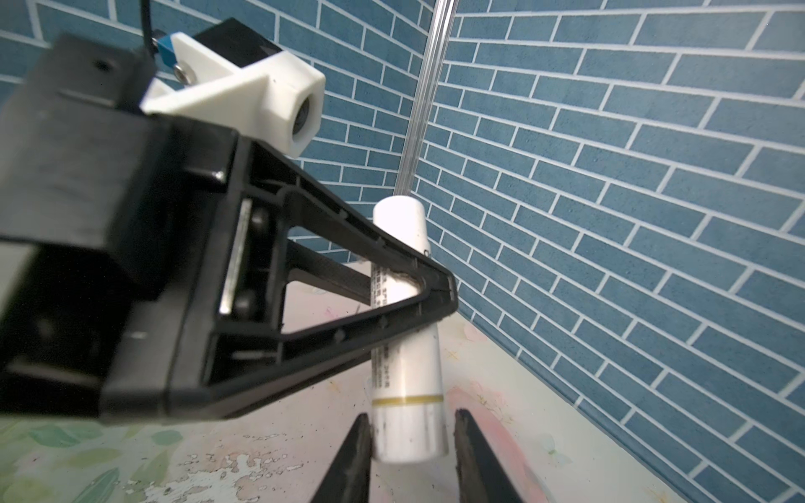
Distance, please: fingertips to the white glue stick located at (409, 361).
0.021 metres.
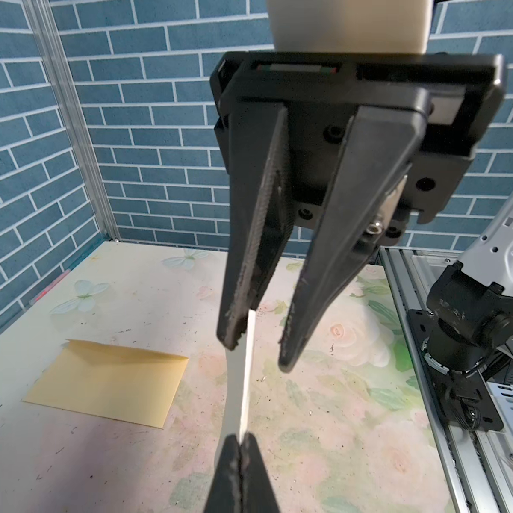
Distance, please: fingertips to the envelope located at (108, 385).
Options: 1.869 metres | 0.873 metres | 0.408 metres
0.408 metres
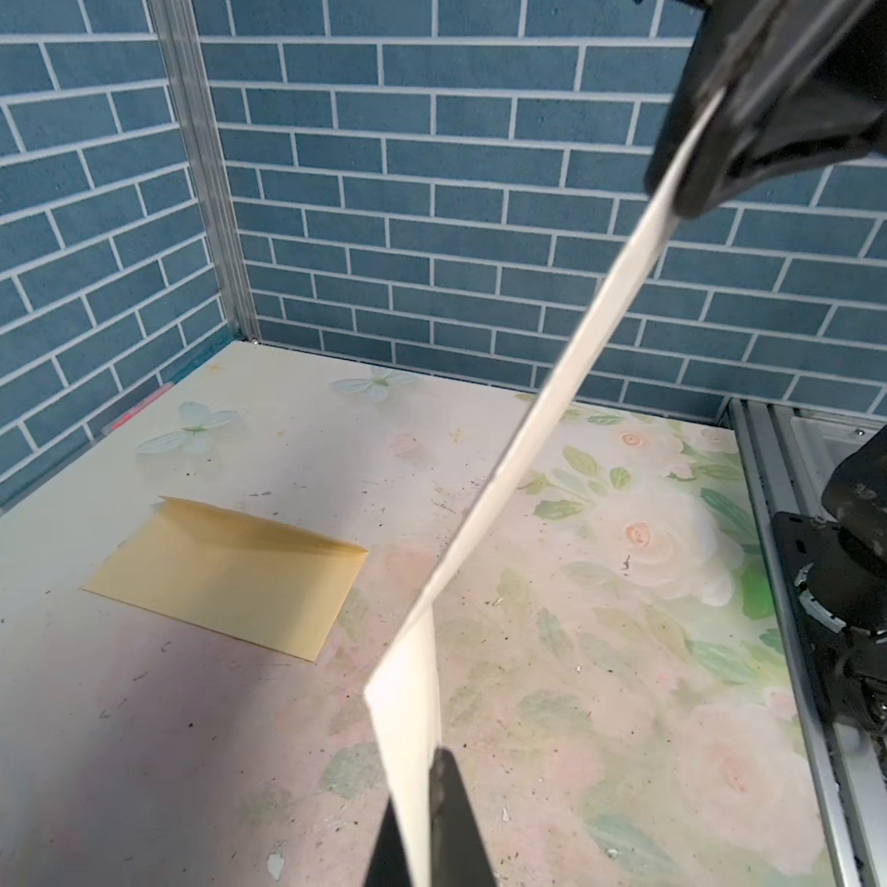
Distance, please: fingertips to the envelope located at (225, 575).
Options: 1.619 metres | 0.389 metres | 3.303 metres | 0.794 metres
0.389 metres
